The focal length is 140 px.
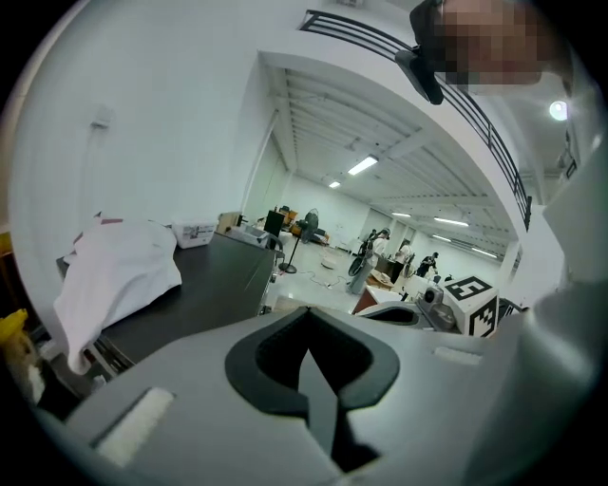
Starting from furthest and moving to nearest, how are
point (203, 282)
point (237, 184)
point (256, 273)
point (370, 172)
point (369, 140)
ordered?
point (370, 172)
point (369, 140)
point (237, 184)
point (256, 273)
point (203, 282)

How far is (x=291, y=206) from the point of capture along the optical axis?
17.146 feet

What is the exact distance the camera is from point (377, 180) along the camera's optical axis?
3.67 m

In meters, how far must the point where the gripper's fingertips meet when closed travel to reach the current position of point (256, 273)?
0.37

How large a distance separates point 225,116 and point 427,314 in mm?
1615

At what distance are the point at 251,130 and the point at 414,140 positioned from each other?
83.14 inches

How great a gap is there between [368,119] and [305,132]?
4.705 feet

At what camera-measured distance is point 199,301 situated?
247mm

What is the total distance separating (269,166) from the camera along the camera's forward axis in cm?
307.3

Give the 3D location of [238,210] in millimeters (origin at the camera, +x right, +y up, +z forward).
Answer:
(-999, 446, 2055)

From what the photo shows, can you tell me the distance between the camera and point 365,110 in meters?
1.43

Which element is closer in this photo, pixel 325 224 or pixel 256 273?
pixel 256 273

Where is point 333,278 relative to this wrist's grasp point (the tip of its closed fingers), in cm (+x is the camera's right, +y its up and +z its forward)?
(70.3, -89.9, 326.7)

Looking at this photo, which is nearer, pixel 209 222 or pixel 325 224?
pixel 209 222

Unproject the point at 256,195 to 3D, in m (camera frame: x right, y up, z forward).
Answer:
(-1.062, 0.994, 3.047)

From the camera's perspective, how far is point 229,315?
25.1cm

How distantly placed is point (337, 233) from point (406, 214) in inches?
106.31

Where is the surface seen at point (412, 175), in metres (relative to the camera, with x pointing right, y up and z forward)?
(2.300, 1.372, 2.485)

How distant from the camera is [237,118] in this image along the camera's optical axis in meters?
1.06

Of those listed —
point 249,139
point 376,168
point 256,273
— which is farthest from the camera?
point 376,168

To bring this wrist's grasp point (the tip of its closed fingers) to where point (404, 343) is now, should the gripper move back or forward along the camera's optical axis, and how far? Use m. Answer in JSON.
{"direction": "back", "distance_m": 0.060}

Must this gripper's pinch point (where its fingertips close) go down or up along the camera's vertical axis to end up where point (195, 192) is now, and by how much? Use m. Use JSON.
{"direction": "up", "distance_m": 0.448}

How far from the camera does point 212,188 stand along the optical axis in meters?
1.22

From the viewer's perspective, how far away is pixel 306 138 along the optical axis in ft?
9.23

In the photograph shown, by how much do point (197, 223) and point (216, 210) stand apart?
4.075ft

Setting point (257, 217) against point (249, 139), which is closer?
point (249, 139)

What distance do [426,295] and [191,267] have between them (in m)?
0.51
